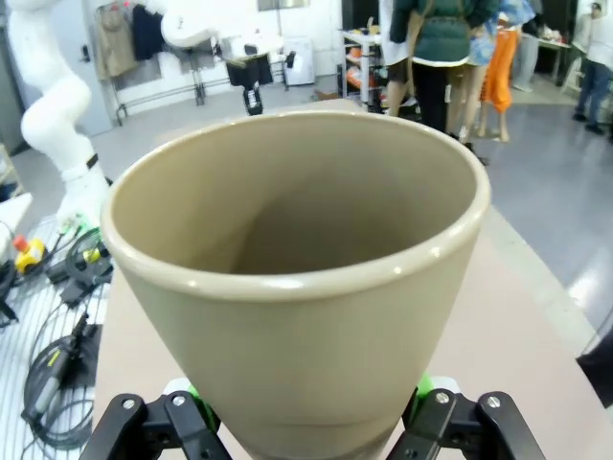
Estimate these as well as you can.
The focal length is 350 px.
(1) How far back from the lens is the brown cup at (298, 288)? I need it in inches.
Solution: Approx. 2.1in.
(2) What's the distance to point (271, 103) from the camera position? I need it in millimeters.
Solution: Approx. 3313mm.
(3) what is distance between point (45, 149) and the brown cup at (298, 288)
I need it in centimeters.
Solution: Approx. 83.8cm.
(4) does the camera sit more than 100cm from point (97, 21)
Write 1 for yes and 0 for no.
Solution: 1
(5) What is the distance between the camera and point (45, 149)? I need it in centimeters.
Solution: Approx. 60.6cm.
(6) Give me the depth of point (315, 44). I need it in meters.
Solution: Approx. 3.521m.
